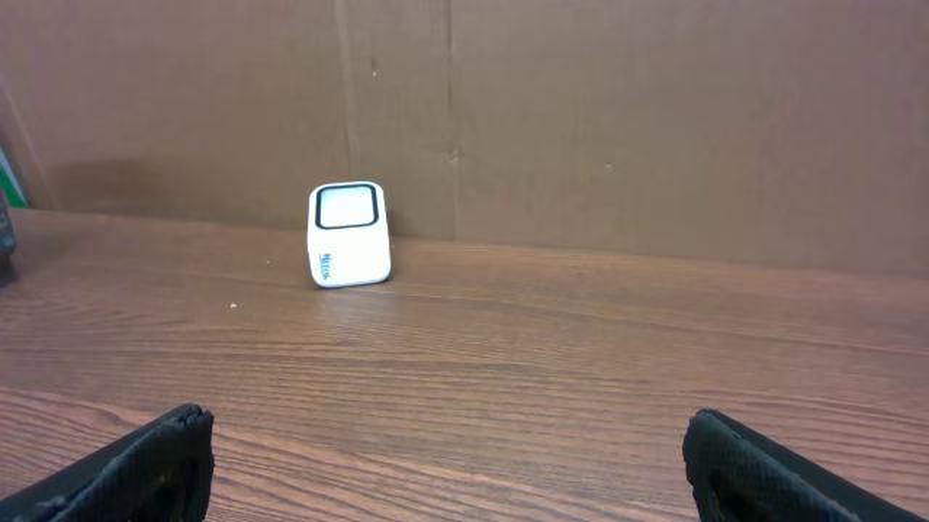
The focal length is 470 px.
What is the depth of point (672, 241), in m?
0.586
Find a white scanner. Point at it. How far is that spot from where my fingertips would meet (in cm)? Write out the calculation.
Where the fingertips would meet: at (459, 432), depth ≈ 9.5 cm
White scanner: at (352, 237), depth ≈ 52.2 cm
Forward = object depth - fingertip depth = 52.2 - 9.5 = 42.7 cm
Right of the fingertips ≈ -12.0 cm
Down from the fingertips ≈ -5.9 cm
Total distance = sqrt(forward^2 + right^2 + down^2) = sqrt(42.7^2 + (-12.0)^2 + (-5.9)^2) = 44.7 cm
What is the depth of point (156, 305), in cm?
51.1
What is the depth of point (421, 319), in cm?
47.6
